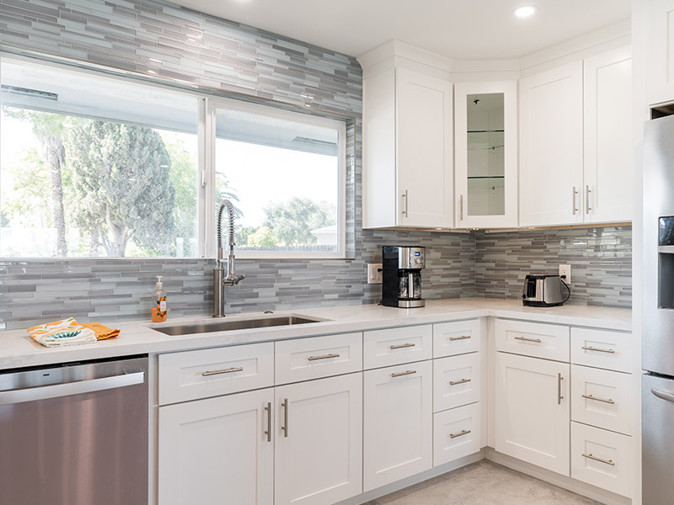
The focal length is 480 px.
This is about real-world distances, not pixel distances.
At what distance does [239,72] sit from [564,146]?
1848 millimetres

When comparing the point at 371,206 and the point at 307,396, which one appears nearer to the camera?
the point at 307,396

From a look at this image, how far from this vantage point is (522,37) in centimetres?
268

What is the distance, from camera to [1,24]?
6.23 ft

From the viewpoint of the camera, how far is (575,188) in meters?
2.69

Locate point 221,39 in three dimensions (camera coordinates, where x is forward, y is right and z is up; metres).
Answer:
(2.44, -0.58, 1.08)

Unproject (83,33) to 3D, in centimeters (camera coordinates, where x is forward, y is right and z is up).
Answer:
(206, -109, 94)

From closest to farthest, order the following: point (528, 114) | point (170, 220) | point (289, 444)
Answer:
point (289, 444)
point (170, 220)
point (528, 114)

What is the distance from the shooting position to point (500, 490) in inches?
95.3

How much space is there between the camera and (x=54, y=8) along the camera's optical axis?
2.00 metres

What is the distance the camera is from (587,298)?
9.53 feet

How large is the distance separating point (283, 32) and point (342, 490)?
2323mm

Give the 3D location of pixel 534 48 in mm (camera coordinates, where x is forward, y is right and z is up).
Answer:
(2828, 1162, 1201)

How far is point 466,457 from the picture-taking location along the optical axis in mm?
2688

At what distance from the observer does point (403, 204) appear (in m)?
2.78

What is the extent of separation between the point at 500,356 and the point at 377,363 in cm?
83

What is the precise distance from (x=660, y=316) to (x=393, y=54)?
188 cm

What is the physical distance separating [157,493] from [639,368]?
195 centimetres

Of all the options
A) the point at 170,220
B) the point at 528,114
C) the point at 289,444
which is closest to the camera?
the point at 289,444

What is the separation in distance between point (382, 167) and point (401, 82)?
19.5 inches

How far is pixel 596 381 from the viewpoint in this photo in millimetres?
2275

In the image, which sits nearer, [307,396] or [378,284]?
[307,396]

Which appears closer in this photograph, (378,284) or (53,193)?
(53,193)
